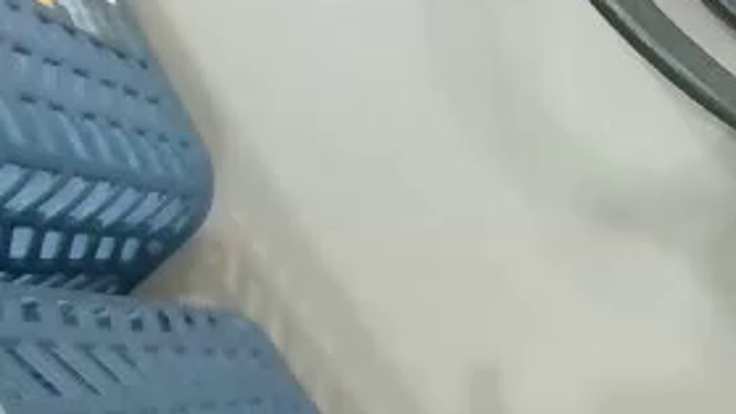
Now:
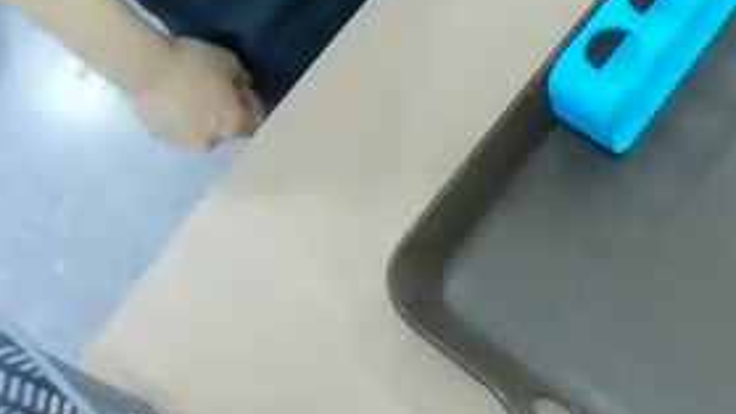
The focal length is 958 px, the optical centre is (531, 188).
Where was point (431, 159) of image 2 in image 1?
out of view
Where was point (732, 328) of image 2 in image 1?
out of view
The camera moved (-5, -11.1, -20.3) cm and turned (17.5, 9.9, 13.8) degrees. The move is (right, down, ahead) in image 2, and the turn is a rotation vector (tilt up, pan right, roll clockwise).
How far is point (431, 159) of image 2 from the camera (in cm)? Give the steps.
Same point in image 1: out of view, so can't triangulate
Estimated depth ≈ 52.9 cm
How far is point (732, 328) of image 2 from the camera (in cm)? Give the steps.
Same point in image 1: out of view, so can't triangulate
Estimated depth ≈ 47.2 cm
